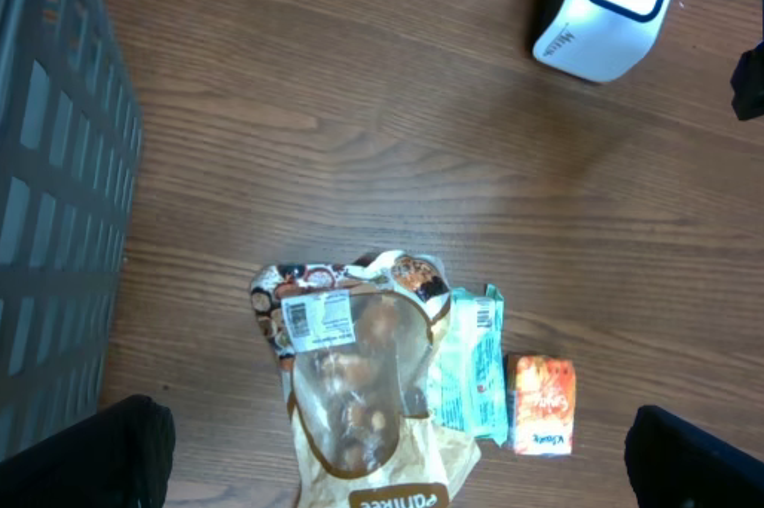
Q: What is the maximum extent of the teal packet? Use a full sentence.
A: End to end, the teal packet spans about 11.0 cm.
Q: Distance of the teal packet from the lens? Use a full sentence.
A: The z-distance from the camera to the teal packet is 37.4 cm.
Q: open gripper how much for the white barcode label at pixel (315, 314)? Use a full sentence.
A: Measured across, the white barcode label at pixel (315, 314) comes to 4.6 cm.
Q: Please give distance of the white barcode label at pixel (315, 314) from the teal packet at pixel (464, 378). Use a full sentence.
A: The distance of the white barcode label at pixel (315, 314) from the teal packet at pixel (464, 378) is about 12.6 cm.
